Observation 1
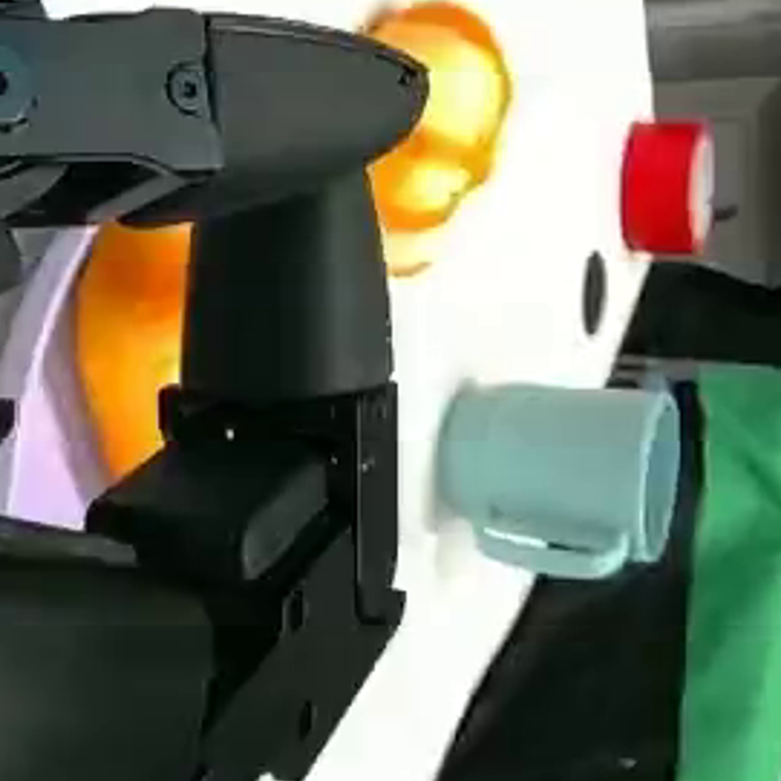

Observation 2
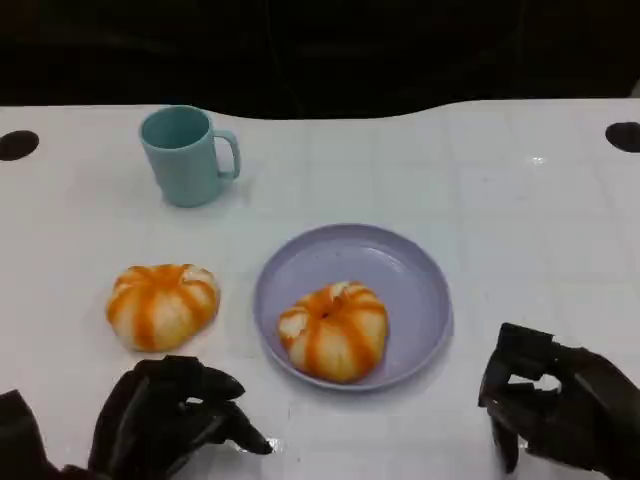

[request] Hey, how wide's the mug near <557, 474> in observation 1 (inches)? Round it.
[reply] 4 in
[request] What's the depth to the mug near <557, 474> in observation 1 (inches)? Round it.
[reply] 20 in
